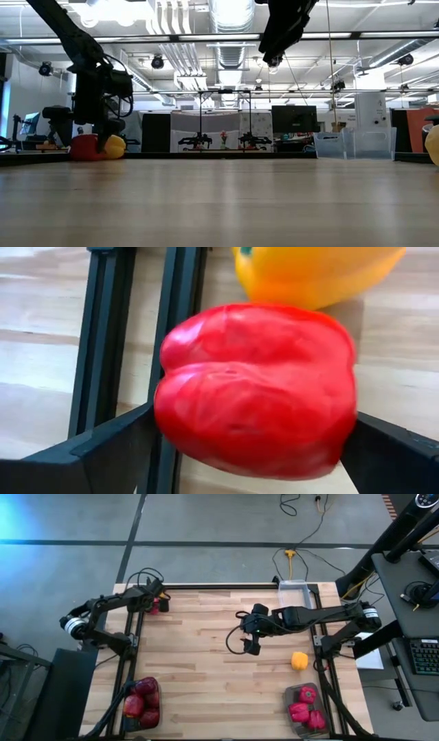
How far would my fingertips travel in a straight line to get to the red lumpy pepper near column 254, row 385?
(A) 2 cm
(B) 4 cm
B
